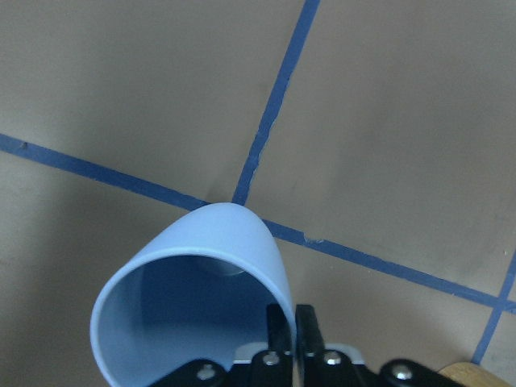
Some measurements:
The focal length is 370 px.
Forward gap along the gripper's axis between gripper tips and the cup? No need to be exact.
2 inches
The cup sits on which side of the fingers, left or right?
left
